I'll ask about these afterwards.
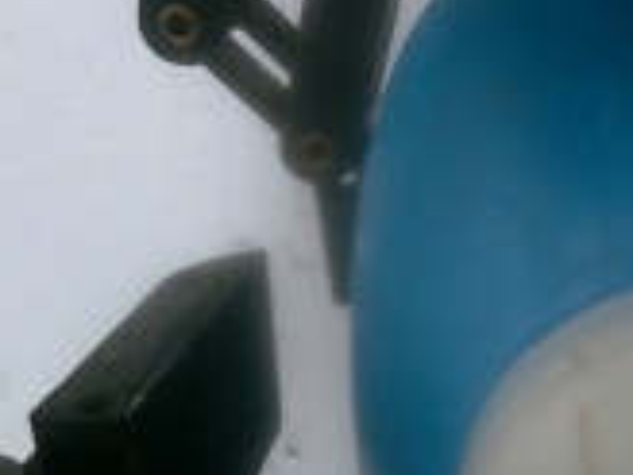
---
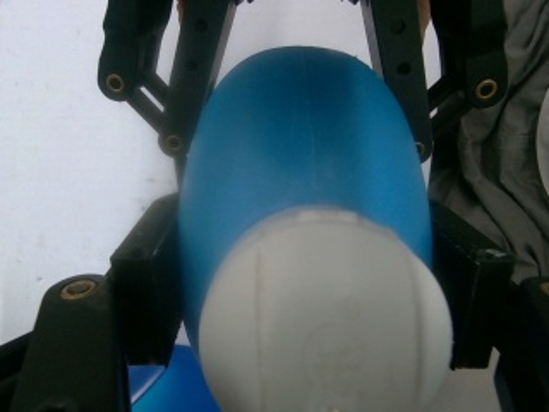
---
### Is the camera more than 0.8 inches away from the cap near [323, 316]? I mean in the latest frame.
yes

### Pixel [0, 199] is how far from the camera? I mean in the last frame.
Estimated at 16.1 inches.

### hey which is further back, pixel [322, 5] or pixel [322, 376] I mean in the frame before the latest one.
Pixel [322, 376] sits farther back.

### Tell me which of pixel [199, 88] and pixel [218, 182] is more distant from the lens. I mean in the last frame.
That's pixel [199, 88].

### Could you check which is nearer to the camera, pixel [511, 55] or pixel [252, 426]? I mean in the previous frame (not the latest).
Going with pixel [511, 55].

